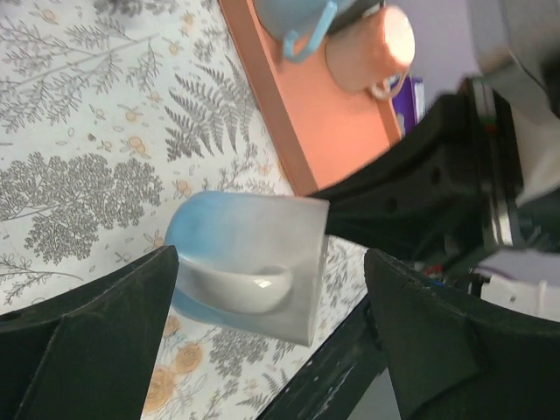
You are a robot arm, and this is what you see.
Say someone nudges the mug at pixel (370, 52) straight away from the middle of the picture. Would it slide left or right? Right
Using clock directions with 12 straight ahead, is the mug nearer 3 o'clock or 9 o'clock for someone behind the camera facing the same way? 3 o'clock
